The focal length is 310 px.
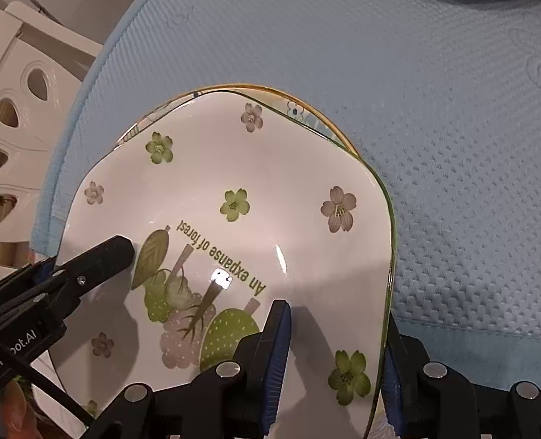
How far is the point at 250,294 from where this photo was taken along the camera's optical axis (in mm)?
128

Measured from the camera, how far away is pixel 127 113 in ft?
0.77

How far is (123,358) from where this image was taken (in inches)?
5.26

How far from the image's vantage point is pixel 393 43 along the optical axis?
17.1 cm

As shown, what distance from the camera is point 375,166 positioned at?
15.7 centimetres

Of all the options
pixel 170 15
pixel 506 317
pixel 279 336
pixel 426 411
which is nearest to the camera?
pixel 426 411

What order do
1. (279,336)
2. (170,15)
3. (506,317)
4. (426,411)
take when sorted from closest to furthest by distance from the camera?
1. (426,411)
2. (279,336)
3. (506,317)
4. (170,15)

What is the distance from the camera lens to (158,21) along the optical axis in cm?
26.1

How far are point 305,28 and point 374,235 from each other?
0.581ft

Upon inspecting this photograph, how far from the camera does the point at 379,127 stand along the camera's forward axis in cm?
16.1

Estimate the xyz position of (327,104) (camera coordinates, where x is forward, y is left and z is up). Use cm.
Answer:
(17.4, -3.2, 6.9)

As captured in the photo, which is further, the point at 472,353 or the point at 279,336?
the point at 472,353

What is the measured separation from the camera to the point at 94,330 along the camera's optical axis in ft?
0.45

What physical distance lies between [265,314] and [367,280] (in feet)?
0.16

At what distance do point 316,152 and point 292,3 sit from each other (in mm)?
181

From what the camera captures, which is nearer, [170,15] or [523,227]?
[523,227]

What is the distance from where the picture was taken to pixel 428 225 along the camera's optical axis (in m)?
0.14

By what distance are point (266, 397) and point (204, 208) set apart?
0.09 m

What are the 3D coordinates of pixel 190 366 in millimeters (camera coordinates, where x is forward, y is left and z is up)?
(128, 39, -66)

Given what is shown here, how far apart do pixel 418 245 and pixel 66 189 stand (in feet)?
0.94

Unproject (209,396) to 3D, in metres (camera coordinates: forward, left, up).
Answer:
(0.064, 0.016, -0.041)

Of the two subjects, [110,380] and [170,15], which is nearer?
[110,380]

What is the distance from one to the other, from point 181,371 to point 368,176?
11.7cm
